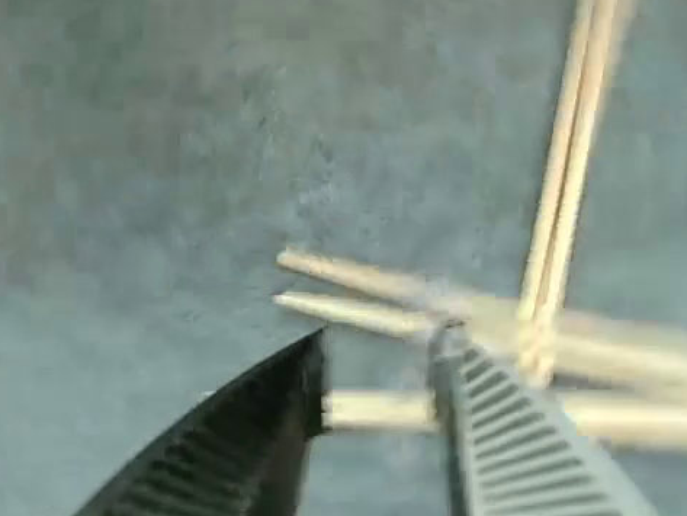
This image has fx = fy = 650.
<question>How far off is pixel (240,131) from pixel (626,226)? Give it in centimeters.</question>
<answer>14.6 cm</answer>
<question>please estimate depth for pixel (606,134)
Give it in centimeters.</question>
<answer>21.1 cm</answer>
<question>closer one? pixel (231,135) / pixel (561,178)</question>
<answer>Pixel (561,178)</answer>
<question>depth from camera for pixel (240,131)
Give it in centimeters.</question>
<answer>25.8 cm</answer>
